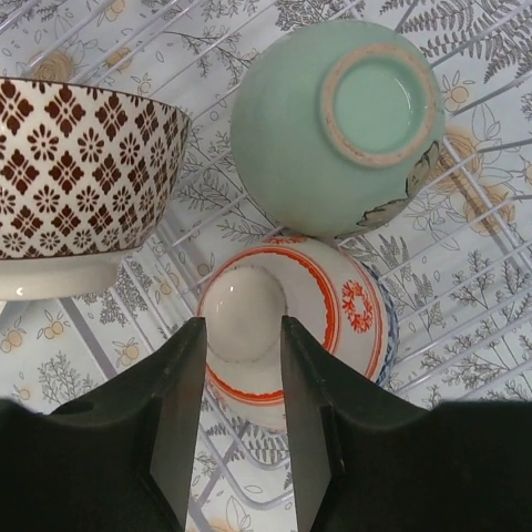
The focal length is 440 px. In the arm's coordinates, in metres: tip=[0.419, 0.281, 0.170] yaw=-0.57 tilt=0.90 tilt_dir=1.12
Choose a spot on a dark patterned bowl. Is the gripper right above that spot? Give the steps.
Dark patterned bowl: at (22, 171)
Where the gripper would land: (259, 315)
Gap right in the picture ≈ -0.049 m
Gap up in the picture ≈ 0.042 m
Picture right, in the arm's axes = (cos(yaw), sin(yaw)) = (cos(-0.57), sin(-0.57)) = (0.842, -0.540)
Picture up, in the arm's axes = (-sin(yaw), cos(yaw)) = (0.540, 0.842)
Move = gap right × picture right + gap up × picture up = -0.049 × (0.842, -0.540) + 0.042 × (0.540, 0.842) = (-0.019, 0.062) m
Target = tip + move = (0.419, 0.281) + (-0.019, 0.062) = (0.400, 0.343) m
Length of the move = √((-0.019)² + 0.062²) = 0.065 m
Lined up (within 0.02 m)? 0.065 ≥ 0.02, so no
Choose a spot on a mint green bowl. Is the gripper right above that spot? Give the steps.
Mint green bowl: at (338, 126)
Where the gripper would land: (259, 315)
Gap right in the picture ≈ 0.035 m
Gap up in the picture ≈ 0.083 m
Picture right, in the arm's axes = (cos(yaw), sin(yaw)) = (cos(-0.57), sin(-0.57)) = (0.842, -0.540)
Picture up, in the arm's axes = (-sin(yaw), cos(yaw)) = (0.540, 0.842)
Move = gap right × picture right + gap up × picture up = 0.035 × (0.842, -0.540) + 0.083 × (0.540, 0.842) = (0.074, 0.051) m
Target = tip + move = (0.419, 0.281) + (0.074, 0.051) = (0.493, 0.332) m
Length of the move = √(0.074² + 0.051²) = 0.090 m
Lined up (within 0.02 m)? 0.090 ≥ 0.02, so no
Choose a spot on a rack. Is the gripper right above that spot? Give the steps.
Rack: at (520, 254)
Where the gripper would land: (259, 315)
Gap right in the picture ≈ 0.155 m
Gap up in the picture ≈ 0.033 m
Picture right, in the arm's axes = (cos(yaw), sin(yaw)) = (cos(-0.57), sin(-0.57)) = (0.842, -0.540)
Picture up, in the arm's axes = (-sin(yaw), cos(yaw)) = (0.540, 0.842)
Move = gap right × picture right + gap up × picture up = 0.155 × (0.842, -0.540) + 0.033 × (0.540, 0.842) = (0.148, -0.056) m
Target = tip + move = (0.419, 0.281) + (0.148, -0.056) = (0.567, 0.225) m
Length of the move = √(0.148² + (-0.056)²) = 0.158 m
Lined up (within 0.02 m)? 0.158 ≥ 0.02, so no
